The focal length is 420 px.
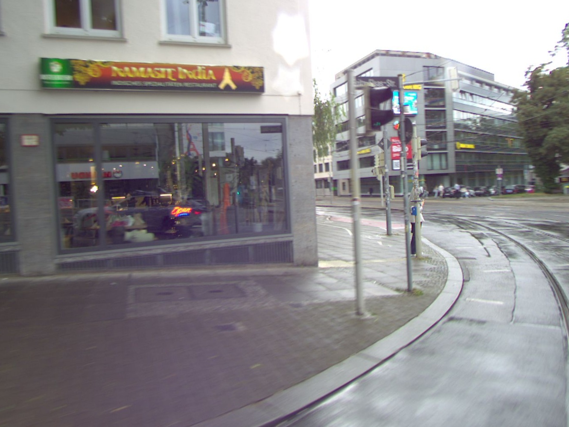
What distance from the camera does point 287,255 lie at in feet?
29.4

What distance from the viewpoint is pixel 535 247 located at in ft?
38.6

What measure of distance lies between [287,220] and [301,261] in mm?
884

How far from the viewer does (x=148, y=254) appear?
7976mm

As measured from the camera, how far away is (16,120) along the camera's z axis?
713 cm

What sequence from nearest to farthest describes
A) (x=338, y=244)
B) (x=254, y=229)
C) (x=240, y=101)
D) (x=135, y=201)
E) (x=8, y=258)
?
(x=8, y=258)
(x=240, y=101)
(x=254, y=229)
(x=338, y=244)
(x=135, y=201)

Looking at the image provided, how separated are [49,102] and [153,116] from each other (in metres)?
1.75

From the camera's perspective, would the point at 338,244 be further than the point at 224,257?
Yes

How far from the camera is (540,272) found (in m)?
8.34

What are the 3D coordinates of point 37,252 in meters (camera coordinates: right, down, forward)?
(-4.32, 0.66, 7.36)

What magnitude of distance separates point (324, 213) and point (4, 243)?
24904mm

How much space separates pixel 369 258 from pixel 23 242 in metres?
7.10

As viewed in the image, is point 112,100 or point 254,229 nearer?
point 112,100

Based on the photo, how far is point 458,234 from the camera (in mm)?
15986

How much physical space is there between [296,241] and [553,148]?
46.8 metres

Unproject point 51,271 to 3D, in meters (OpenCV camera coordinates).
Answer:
(-4.10, 0.98, 7.41)

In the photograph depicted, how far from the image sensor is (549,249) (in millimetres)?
11367

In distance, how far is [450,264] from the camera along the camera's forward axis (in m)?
9.25

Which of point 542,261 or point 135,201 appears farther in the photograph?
point 135,201

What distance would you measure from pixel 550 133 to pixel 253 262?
48.7 metres

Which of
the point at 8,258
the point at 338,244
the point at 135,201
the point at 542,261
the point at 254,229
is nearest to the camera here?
the point at 8,258

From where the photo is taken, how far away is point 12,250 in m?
7.22

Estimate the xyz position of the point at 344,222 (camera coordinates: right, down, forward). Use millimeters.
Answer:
(3051, 453, 21753)
